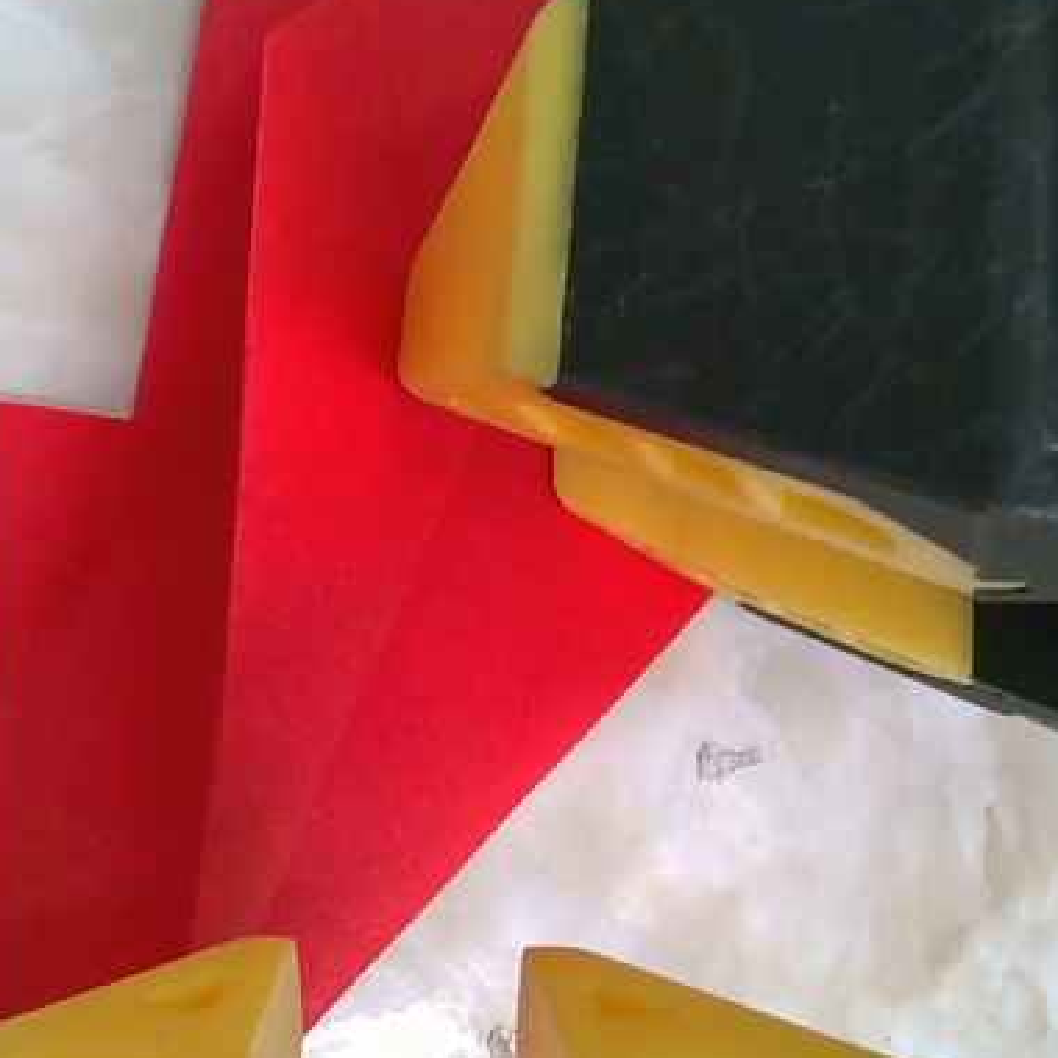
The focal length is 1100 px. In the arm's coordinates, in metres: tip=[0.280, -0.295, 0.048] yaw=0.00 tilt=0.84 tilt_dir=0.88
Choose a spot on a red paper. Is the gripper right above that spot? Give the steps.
Red paper: pixel (296, 638)
Where the gripper would land: (242, 942)
Offset right in the picture: about 0.003 m
Offset up in the picture: about 0.034 m
Picture right, in the arm's axes = (cos(yaw), sin(yaw)) = (cos(0.00), sin(0.00)) = (1.000, 0.000)
Picture up, in the arm's axes = (-sin(yaw), cos(yaw)) = (0.000, 1.000)
Move = offset right * picture right + offset up * picture up = 0.003 * (1.000, 0.000) + 0.034 * (0.000, 1.000) = (0.003, 0.034) m
New position = tip + move = (0.280, -0.295) + (0.003, 0.034) = (0.283, -0.261) m
Length of the move = sqrt(0.003^2 + 0.034^2) = 0.034 m
Lined up (within 0.02 m)? 0.034 >= 0.02, so no
